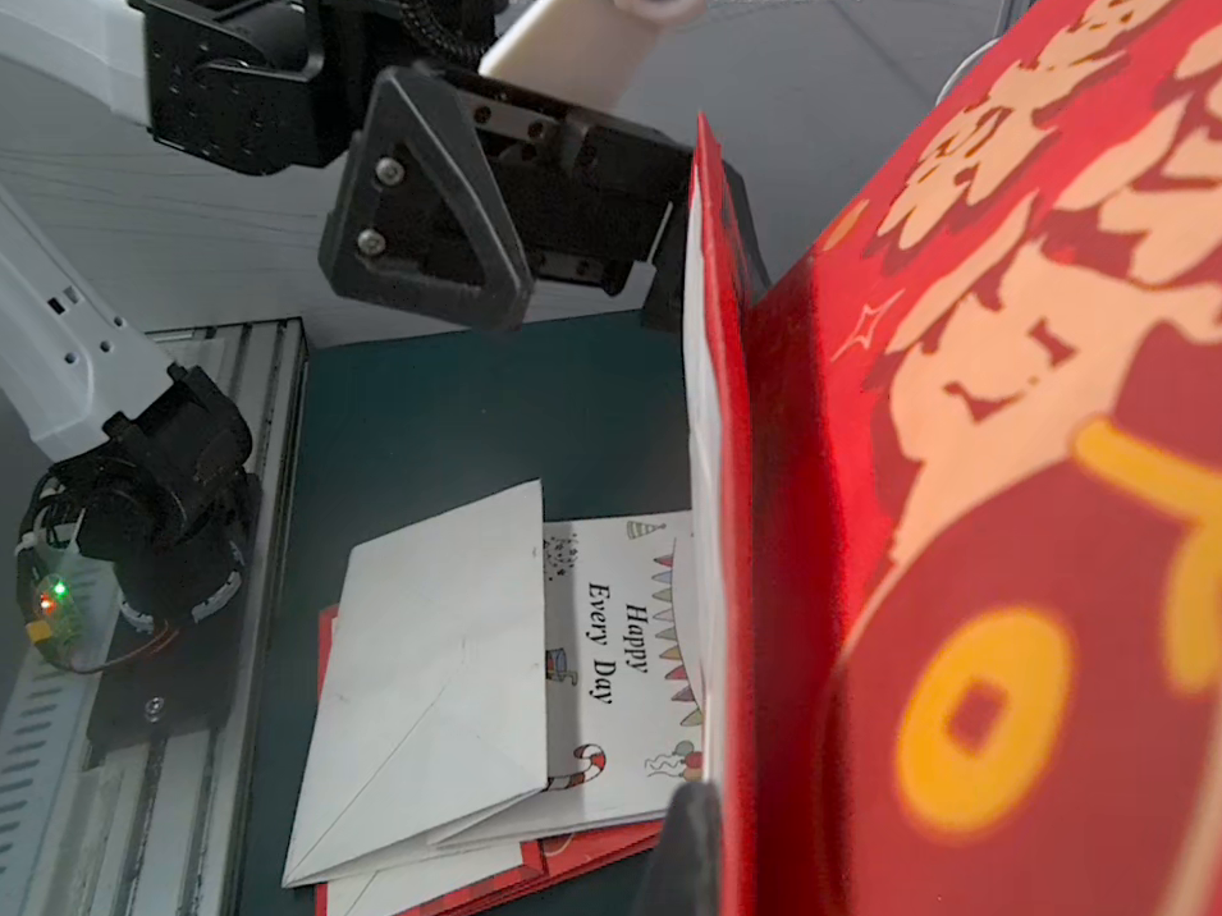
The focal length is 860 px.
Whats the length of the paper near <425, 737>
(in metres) 0.199 m.
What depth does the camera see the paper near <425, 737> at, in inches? 18.2 in.
